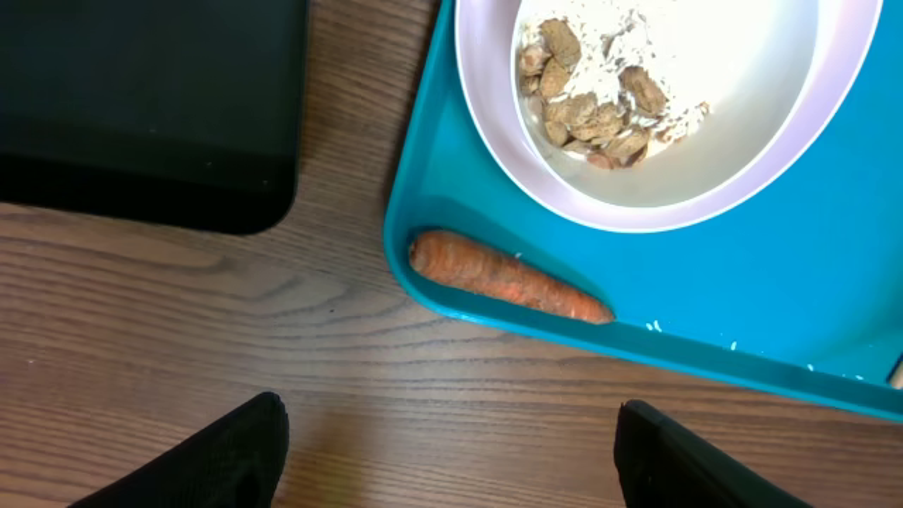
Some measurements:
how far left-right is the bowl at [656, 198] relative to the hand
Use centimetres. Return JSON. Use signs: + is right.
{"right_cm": 9.0}
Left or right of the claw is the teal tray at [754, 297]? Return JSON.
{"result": "right"}
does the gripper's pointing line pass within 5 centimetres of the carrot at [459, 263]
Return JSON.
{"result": true}
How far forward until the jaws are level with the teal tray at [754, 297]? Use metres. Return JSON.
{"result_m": 0.166}
